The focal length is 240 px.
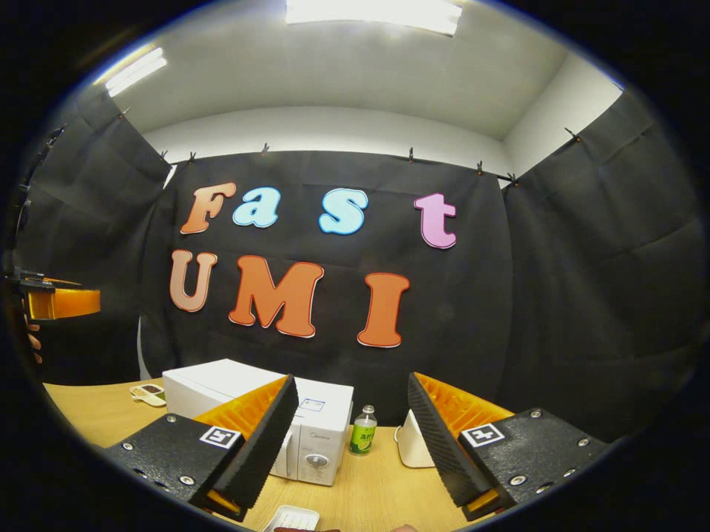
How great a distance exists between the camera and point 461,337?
0.765 m

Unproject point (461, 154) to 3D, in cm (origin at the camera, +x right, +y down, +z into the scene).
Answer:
(88.4, -105.5, 161.0)

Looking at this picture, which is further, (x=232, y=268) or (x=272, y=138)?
(x=272, y=138)

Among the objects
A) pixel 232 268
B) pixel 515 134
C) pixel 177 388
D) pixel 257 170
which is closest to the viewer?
pixel 177 388

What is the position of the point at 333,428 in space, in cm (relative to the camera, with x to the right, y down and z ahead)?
(-3.5, 31.5, 31.2)

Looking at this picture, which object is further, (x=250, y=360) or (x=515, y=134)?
(x=515, y=134)

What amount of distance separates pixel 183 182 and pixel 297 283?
104.3 centimetres

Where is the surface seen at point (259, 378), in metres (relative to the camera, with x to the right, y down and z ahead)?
(-0.248, 0.333, 0.518)

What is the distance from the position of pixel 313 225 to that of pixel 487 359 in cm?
90.6

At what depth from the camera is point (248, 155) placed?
3.483ft

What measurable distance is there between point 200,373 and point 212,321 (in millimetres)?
448

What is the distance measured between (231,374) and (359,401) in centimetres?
46.7

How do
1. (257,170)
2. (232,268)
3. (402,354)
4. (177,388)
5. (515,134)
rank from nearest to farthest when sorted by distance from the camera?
1. (177,388)
2. (402,354)
3. (232,268)
4. (257,170)
5. (515,134)

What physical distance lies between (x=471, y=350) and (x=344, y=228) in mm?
716

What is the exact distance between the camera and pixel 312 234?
35.53 inches

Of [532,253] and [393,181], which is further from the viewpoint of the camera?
[393,181]

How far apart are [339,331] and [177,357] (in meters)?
0.803

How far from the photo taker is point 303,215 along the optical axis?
0.933 m

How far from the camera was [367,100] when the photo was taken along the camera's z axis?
5.284 feet

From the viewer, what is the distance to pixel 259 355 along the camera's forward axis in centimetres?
78.0

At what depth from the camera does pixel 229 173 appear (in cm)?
102.8

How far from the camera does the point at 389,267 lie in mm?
852

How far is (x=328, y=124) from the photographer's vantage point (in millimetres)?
1647
